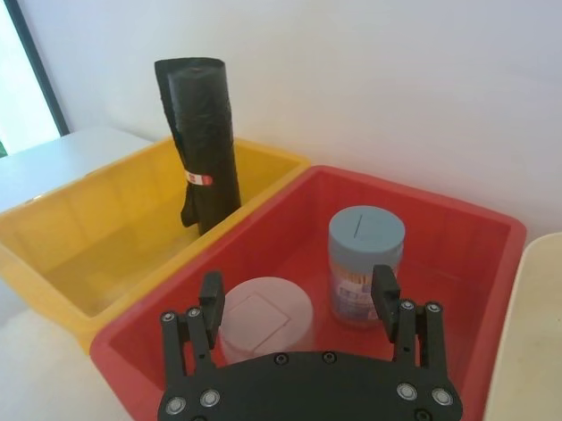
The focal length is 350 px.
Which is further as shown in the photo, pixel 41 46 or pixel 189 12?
pixel 41 46

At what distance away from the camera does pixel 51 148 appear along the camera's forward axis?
57.0 centimetres

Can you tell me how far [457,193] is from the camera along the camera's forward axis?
30.4cm

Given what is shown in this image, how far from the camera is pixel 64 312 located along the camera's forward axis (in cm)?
20.3

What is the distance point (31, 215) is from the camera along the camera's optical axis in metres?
0.303

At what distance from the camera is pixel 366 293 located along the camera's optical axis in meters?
0.233

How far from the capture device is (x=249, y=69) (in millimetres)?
383

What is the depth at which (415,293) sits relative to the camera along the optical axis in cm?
28.3

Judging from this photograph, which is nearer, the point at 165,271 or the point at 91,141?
the point at 165,271

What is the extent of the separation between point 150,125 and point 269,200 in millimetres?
366

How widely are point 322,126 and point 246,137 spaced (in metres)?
0.116

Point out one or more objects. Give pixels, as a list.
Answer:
- clear jar [265, 317]
- blue-lidded jar [367, 262]

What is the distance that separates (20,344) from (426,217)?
330 millimetres

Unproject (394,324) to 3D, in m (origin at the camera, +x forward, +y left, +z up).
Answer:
(0.144, -0.047, -0.047)

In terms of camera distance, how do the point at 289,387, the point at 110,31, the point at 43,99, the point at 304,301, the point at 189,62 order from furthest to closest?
the point at 43,99
the point at 110,31
the point at 189,62
the point at 304,301
the point at 289,387

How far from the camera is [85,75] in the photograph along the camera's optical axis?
62.3cm

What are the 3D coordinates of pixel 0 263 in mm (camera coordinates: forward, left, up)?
(244, 196, -37)

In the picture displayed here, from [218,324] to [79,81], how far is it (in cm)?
66.6
